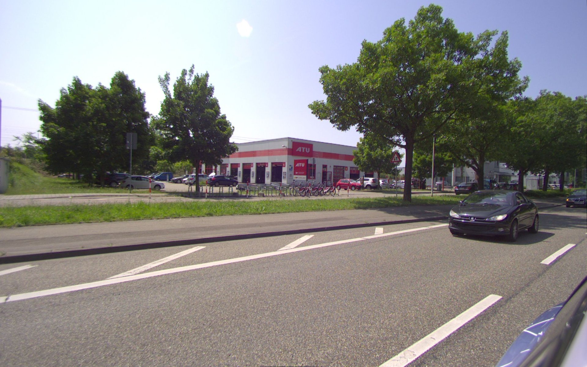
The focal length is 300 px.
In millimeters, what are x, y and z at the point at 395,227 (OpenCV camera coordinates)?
(3689, 1576, 10585)

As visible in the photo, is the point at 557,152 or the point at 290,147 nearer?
the point at 557,152

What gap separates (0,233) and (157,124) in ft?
48.0

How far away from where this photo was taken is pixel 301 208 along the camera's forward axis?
1321 cm

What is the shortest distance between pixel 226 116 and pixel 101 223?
1506cm

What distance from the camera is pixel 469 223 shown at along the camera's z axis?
869cm

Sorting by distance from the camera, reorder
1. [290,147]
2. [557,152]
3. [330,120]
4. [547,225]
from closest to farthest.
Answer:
[547,225]
[330,120]
[557,152]
[290,147]

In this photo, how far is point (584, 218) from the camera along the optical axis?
45.9 ft

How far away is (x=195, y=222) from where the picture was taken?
9345 mm

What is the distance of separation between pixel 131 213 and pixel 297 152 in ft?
121

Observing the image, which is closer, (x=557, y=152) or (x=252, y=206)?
(x=252, y=206)

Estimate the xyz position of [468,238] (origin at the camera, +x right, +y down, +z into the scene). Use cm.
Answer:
(492, 156, 837)

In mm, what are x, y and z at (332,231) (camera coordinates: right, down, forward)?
(1345, 1546, 9569)

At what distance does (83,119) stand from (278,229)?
20.7 m

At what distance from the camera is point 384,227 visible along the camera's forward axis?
1030cm

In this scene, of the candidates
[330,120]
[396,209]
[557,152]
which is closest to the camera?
[396,209]

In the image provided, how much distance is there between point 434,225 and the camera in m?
11.1

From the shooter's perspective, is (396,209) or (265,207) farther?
(396,209)

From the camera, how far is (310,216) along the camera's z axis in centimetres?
1158

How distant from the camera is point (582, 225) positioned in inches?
446

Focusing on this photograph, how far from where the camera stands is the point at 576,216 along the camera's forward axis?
49.1 ft

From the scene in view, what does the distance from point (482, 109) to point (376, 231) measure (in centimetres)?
1040

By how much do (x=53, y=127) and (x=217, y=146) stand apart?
12.5 metres
